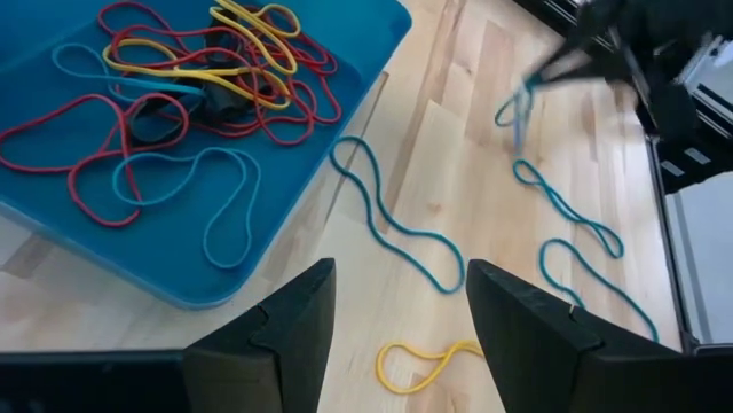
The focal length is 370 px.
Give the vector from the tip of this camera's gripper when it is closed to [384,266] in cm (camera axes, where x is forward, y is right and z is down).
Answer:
(14.9, 0.0, 2.0)

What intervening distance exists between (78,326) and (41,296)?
0.022 meters

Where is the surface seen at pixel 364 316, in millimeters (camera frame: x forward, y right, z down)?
(238, -3, 68)

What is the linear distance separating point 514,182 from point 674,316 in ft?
0.709

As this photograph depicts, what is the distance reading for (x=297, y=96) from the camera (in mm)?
280

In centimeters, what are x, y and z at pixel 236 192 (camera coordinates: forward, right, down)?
(23.2, -8.4, -1.1)

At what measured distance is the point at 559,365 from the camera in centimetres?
6.4

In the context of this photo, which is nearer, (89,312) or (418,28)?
(89,312)

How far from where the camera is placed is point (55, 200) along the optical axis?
0.191 m

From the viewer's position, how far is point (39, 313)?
17.1 cm

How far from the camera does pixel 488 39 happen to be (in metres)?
0.445

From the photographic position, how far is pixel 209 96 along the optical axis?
0.756ft

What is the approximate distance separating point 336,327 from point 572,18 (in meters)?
0.554

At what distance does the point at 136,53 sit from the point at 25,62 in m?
0.057

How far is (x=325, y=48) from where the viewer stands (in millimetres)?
318

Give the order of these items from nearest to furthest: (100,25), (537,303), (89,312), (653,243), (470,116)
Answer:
1. (537,303)
2. (89,312)
3. (100,25)
4. (470,116)
5. (653,243)

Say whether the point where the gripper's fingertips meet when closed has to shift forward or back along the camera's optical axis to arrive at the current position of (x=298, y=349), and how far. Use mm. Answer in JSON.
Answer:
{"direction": "back", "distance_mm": 42}

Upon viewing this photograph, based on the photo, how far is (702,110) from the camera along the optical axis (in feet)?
1.860

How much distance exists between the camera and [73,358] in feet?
0.113

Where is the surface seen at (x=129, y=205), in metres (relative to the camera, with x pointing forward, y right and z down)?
(0.205, -0.134, -0.002)

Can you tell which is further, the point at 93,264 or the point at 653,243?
the point at 653,243

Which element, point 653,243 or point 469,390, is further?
point 653,243

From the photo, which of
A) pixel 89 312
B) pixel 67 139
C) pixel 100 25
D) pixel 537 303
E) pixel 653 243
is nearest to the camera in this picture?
pixel 537 303

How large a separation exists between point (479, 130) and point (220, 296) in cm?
28.0

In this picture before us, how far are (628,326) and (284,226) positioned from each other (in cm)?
32.2

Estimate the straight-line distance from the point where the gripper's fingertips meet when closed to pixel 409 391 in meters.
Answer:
0.152

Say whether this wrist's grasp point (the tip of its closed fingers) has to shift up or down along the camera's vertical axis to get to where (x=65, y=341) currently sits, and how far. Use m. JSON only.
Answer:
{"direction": "down", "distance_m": 0.042}
